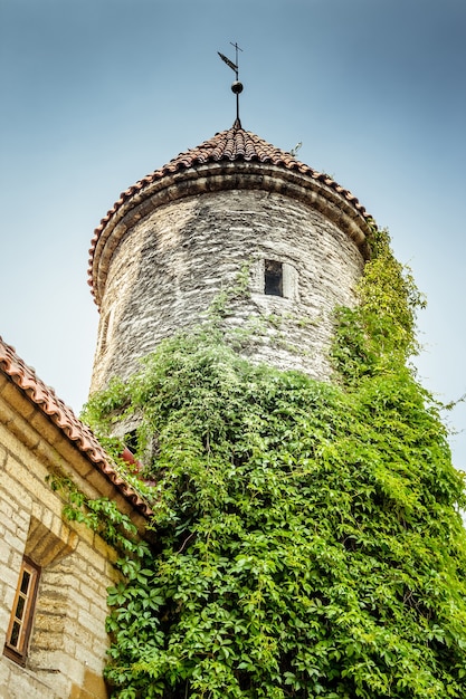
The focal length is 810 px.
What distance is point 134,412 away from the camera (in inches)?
369

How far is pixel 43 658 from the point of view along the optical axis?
595 cm

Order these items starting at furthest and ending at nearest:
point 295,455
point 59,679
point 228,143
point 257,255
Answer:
point 228,143, point 257,255, point 295,455, point 59,679

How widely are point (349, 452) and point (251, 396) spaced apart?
1.23 m

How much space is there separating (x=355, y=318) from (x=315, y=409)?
2.18m

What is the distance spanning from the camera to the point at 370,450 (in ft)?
26.9

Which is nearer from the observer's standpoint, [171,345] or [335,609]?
[335,609]

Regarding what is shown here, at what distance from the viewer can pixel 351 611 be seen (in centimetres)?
679

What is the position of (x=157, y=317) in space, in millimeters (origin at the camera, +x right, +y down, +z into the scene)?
(-970, -406, 10281)

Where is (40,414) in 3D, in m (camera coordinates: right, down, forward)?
(-1.51, 0.51, 6.33)

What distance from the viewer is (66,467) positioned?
21.9ft

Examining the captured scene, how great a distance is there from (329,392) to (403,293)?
10.4 ft

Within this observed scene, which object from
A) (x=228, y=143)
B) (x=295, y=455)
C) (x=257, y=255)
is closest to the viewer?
(x=295, y=455)

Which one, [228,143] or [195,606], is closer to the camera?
[195,606]

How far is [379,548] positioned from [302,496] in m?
0.87

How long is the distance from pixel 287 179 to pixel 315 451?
15.7 feet

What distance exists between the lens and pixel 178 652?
21.4 ft

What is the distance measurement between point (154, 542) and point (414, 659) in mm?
2548

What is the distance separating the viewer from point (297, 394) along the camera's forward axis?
8.70 m

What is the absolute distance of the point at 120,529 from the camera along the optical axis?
720 centimetres

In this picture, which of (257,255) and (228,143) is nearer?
(257,255)

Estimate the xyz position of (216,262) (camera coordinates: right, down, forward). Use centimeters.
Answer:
(-22, -112, 1042)

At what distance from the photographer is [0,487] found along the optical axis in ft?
19.2
